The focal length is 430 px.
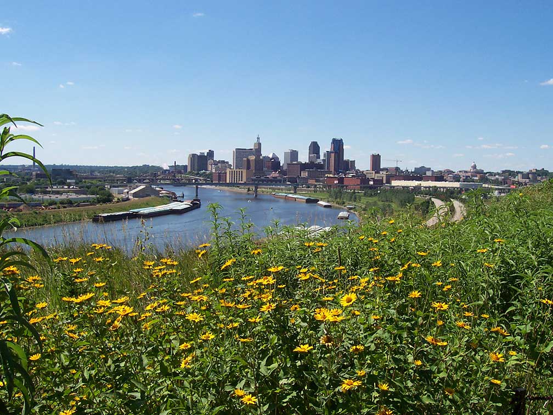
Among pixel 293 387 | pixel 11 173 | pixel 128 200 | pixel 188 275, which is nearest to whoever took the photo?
pixel 11 173

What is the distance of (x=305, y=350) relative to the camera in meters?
1.63

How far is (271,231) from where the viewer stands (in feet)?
15.2

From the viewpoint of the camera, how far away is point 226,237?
13.3ft

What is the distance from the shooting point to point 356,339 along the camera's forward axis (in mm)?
1737

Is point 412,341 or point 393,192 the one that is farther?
point 393,192

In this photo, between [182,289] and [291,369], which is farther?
[182,289]

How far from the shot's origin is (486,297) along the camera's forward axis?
108 inches

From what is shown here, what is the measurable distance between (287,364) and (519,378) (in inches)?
54.8

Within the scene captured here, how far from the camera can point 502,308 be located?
302cm

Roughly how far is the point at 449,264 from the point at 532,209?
315 centimetres

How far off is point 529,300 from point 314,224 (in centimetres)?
437

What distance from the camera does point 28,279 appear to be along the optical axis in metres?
2.40

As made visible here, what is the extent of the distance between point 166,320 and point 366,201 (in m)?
28.8

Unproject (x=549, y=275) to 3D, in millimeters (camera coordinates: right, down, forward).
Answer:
(1755, 436, 2781)

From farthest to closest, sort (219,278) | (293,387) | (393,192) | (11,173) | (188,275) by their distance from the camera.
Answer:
(393,192), (188,275), (219,278), (293,387), (11,173)

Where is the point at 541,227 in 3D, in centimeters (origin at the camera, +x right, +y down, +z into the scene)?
(229, 17, 375)

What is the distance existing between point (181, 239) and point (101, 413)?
5.50 m

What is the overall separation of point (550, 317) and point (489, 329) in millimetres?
477

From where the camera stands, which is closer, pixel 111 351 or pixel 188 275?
pixel 111 351

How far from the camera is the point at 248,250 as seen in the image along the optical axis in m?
3.75

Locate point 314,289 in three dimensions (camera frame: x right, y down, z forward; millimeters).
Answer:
(220, 474, 2498)

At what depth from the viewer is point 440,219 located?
4996 millimetres
